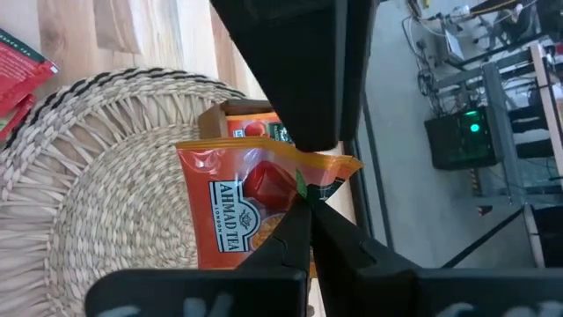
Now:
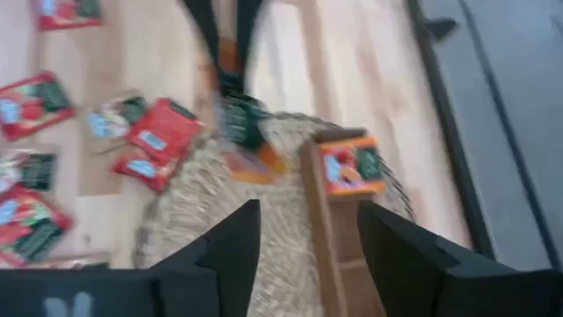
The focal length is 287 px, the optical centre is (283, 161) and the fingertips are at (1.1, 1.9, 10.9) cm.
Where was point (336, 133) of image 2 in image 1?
[244, 104]
